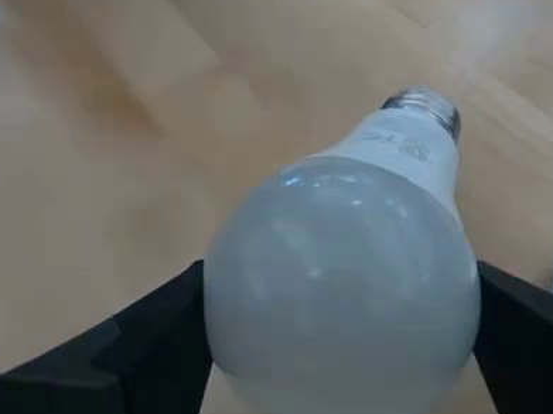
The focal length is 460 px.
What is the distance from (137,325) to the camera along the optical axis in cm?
7.3

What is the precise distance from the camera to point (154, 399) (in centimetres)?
7.0

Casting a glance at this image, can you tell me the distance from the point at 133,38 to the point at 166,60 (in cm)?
3.0

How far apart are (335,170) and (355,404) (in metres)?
0.04

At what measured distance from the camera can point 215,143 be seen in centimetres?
20.6

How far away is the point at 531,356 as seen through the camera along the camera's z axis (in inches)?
3.01

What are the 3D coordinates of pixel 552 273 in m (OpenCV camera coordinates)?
(0.094, 0.023, 0.151)

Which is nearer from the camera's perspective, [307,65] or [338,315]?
[338,315]

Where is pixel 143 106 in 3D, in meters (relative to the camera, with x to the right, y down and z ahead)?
(-0.065, -0.049, 0.226)

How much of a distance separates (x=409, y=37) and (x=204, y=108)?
0.343ft

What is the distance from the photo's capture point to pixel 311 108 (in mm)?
206

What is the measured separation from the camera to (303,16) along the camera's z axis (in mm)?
238

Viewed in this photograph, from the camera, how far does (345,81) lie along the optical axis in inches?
8.27

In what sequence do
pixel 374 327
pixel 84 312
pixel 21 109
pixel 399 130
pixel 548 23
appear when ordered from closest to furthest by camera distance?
pixel 374 327 < pixel 399 130 < pixel 84 312 < pixel 548 23 < pixel 21 109

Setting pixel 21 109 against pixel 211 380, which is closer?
pixel 211 380

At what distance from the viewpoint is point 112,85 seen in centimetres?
23.7

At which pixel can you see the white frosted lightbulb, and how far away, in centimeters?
(335, 290), 7.9 centimeters

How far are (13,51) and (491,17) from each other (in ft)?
0.86
